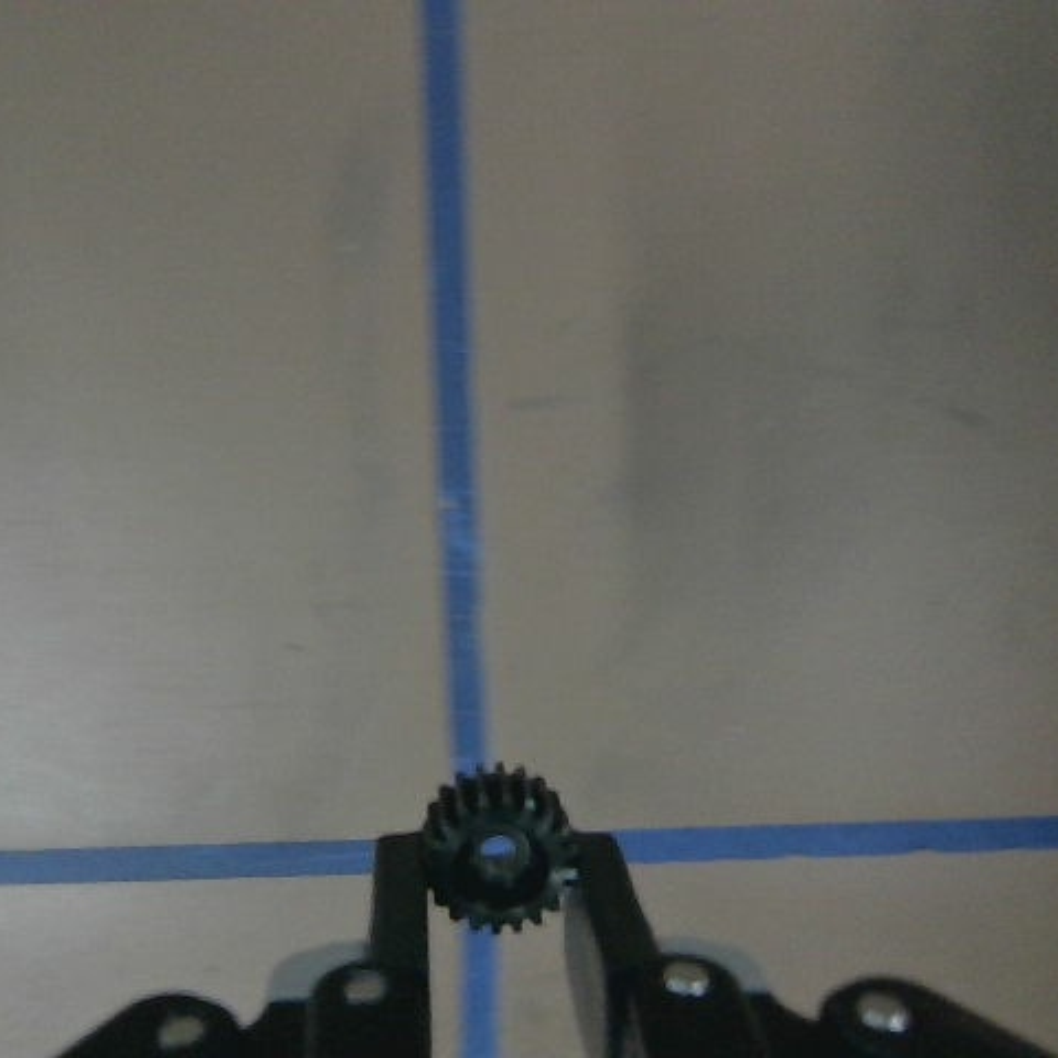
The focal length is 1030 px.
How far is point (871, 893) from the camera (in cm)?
27.7
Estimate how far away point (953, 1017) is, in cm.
10.4
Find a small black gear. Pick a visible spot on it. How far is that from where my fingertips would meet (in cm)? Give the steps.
Where the fingertips would meet: pixel (494, 898), depth ≈ 16.0 cm
Small black gear: pixel (499, 849), depth ≈ 14.8 cm
Ahead = object depth - fingertip depth = 14.8 - 16.0 = -1.2 cm
Right of the fingertips ≈ 0.0 cm
Down from the fingertips ≈ -1.1 cm
Distance = sqrt(ahead^2 + right^2 + down^2) = sqrt((-1.2)^2 + 0.0^2 + (-1.1)^2) = 1.6 cm
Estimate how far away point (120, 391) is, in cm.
25.1
